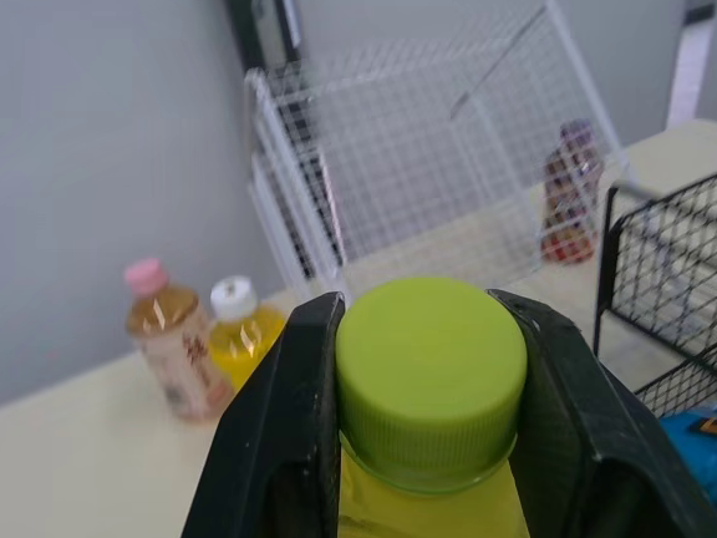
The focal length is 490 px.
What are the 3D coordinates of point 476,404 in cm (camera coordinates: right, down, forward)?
(1.7, 1.9, 6.8)

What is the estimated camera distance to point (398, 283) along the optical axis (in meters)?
0.089

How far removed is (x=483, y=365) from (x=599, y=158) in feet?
1.511

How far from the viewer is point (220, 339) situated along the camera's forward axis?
0.353m

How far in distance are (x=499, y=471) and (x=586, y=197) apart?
17.78 inches

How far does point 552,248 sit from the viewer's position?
533mm

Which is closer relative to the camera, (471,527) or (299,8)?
(471,527)

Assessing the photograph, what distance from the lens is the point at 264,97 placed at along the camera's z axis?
0.279m

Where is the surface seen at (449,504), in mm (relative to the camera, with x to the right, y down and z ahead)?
(15, 39, 80)

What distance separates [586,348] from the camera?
0.232 feet

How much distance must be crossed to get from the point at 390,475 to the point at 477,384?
0.020 m

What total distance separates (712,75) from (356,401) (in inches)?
43.11

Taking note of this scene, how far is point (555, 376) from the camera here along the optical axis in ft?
0.217

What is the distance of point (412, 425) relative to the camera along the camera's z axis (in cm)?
6.8

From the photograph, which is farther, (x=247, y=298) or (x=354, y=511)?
(x=247, y=298)

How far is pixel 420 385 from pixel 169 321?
361 mm

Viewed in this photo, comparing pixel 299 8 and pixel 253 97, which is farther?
pixel 299 8

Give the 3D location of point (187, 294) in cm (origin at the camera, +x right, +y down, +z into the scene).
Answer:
(-14.3, 2.1, 41.2)

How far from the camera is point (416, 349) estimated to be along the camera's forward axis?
7.6 cm

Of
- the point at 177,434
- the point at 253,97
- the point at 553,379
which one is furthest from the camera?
the point at 177,434

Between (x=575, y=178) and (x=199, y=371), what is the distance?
39.5cm

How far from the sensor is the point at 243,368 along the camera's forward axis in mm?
350

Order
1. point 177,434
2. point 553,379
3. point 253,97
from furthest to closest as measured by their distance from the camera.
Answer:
point 177,434, point 253,97, point 553,379
